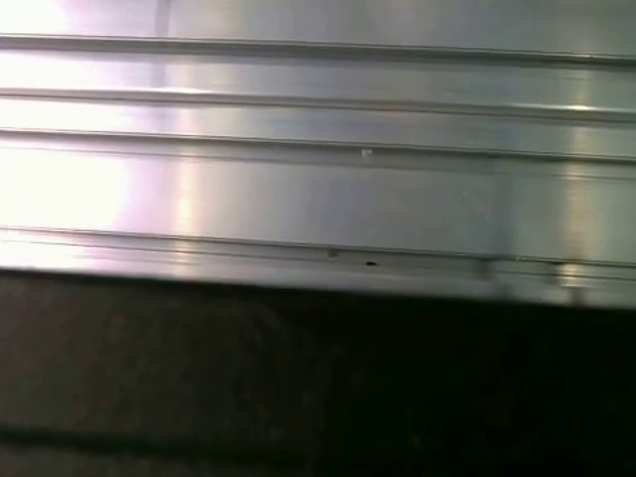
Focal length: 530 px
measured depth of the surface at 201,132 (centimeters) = 20.0
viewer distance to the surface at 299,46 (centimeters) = 19.9
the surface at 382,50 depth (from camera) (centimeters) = 19.6
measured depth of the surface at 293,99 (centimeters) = 19.7
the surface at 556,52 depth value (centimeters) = 18.8
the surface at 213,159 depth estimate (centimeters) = 20.1
